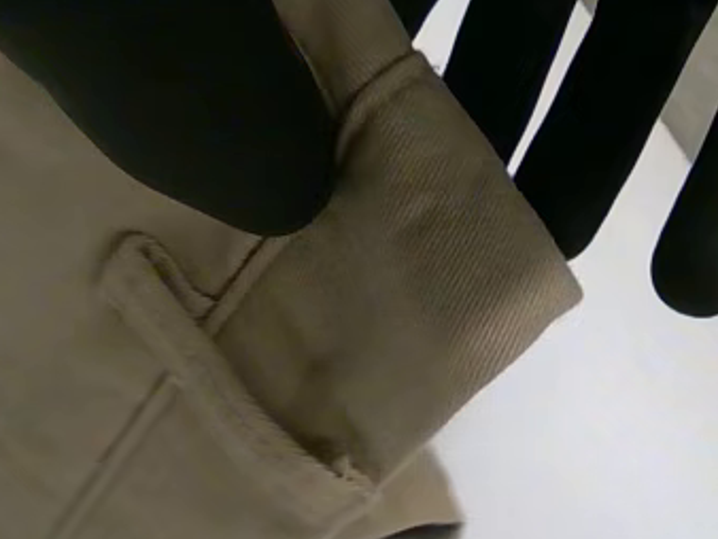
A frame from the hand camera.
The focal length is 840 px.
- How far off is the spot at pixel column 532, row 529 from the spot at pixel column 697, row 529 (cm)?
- Roughly 13.2 centimeters.
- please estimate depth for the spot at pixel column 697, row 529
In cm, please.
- I'd say 44.4 centimeters.
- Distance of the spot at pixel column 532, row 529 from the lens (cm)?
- About 37.3 centimeters.
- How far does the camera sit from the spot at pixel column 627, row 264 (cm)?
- The spot at pixel column 627, row 264 sits about 54.2 centimeters away.
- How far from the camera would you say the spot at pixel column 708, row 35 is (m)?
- Around 0.653 meters.
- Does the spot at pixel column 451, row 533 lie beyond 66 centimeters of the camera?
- No
